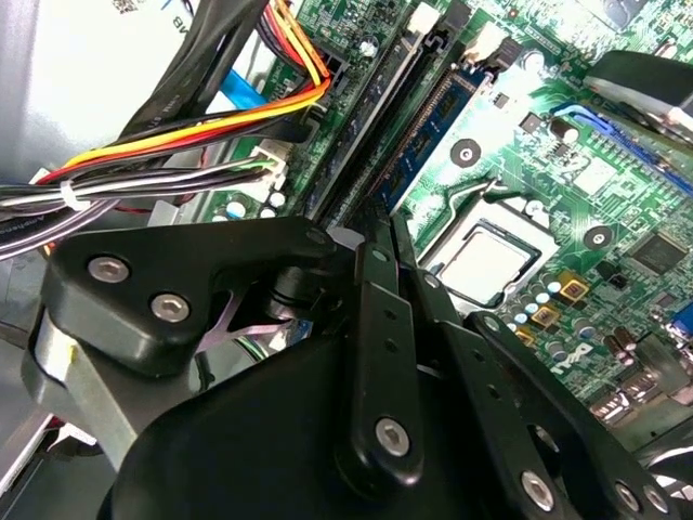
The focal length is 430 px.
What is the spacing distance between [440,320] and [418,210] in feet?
0.266

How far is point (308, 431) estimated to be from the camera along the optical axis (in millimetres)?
68

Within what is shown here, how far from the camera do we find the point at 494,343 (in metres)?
0.116

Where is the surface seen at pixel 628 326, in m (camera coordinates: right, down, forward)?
(0.145, 0.036, 0.218)

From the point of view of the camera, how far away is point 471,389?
0.084m

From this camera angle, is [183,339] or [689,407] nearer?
[183,339]

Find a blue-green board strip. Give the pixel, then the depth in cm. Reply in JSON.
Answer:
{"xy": [433, 131], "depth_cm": 16.1}

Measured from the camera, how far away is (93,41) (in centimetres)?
16.8

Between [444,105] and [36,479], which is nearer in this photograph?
[444,105]

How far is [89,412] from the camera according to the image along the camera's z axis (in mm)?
72

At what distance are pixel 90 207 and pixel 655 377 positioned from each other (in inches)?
10.18

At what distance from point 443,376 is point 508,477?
2.9 centimetres

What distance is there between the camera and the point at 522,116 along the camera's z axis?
16.2 centimetres

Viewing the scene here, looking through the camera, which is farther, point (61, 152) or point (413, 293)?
point (61, 152)

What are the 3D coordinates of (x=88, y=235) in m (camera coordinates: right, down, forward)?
(-0.048, -0.004, 0.079)

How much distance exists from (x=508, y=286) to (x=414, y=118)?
0.091 meters

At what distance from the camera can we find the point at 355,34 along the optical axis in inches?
5.80

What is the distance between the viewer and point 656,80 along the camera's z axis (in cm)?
10.2
